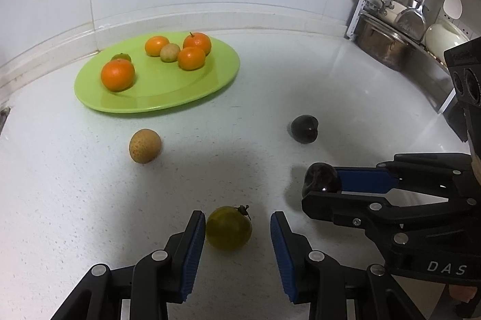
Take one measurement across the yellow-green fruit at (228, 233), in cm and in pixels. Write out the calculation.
Physical size ≈ 2.8 cm
Edges: (228, 205), (229, 251)
Size in pixels = √((229 − 228)² + (251 − 205)²) = 46 px
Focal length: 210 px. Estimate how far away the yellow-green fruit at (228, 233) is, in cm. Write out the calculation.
Distance from the camera = focal length × physical size ÷ size in pixels = 210 × 2.8 ÷ 46 = 12.8 cm
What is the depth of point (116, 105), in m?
0.173
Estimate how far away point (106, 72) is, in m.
0.181
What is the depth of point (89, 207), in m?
0.129
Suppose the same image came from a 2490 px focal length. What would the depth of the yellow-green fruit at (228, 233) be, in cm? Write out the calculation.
Distance from the camera = focal length × physical size ÷ size in pixels = 2490 × 2.8 ÷ 46 = 151.6 cm
